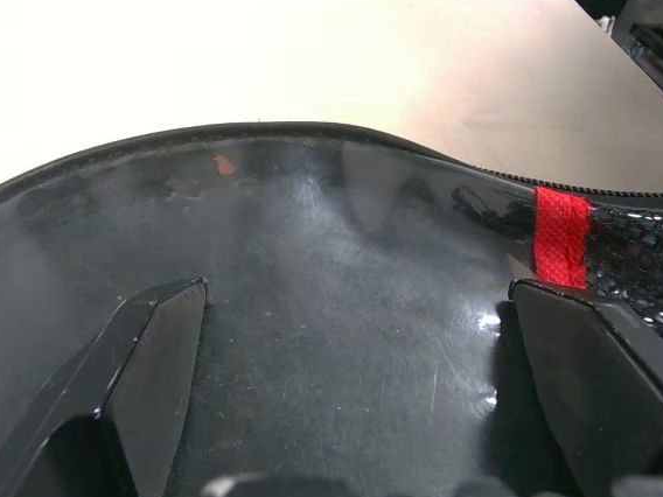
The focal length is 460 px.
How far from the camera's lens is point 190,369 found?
0.093 meters

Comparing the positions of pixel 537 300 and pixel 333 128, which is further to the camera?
pixel 333 128

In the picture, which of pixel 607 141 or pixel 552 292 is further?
pixel 607 141

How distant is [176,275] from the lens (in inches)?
4.25

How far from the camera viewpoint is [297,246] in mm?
114

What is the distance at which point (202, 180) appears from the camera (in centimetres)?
12.2

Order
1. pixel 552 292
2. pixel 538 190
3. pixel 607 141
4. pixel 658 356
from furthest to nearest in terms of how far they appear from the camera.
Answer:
1. pixel 607 141
2. pixel 538 190
3. pixel 552 292
4. pixel 658 356

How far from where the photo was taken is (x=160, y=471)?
0.073m

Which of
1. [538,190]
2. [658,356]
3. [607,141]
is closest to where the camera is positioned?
[658,356]

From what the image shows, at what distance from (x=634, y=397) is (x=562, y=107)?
163 mm

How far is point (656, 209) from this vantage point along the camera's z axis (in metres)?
0.110

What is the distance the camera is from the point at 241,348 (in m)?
0.099

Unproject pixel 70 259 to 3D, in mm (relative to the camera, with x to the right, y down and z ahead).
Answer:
(-61, 3, 107)

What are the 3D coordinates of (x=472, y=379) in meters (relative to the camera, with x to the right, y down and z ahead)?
(0.029, 0.028, 0.096)

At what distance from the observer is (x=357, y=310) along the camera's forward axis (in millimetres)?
105

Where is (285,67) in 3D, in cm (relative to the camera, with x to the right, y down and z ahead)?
(-2.0, -8.0, 20.6)

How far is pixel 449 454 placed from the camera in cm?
8.8

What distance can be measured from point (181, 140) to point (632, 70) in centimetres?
21.6

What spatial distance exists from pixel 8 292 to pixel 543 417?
0.117m

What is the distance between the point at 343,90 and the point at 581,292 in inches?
5.46

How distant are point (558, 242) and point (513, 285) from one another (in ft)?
0.054

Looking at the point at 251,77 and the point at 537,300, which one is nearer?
the point at 537,300
